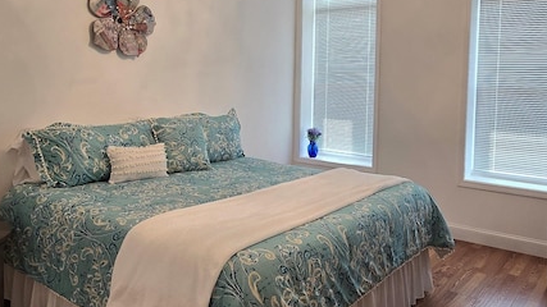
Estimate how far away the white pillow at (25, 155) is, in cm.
287.3
